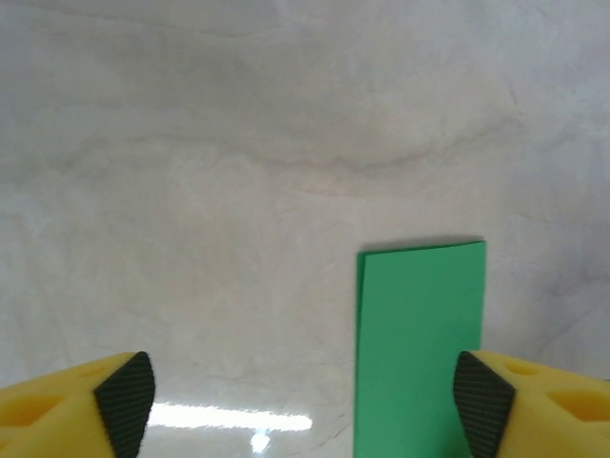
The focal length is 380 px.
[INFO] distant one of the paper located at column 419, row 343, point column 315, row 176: the paper located at column 419, row 343
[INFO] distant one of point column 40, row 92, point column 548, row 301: point column 548, row 301
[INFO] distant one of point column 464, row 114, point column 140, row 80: point column 464, row 114
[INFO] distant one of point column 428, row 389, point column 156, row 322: point column 428, row 389
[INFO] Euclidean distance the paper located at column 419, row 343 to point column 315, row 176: 12 cm
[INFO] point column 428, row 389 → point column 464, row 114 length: 17 cm
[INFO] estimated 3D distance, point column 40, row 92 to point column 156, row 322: 10 cm
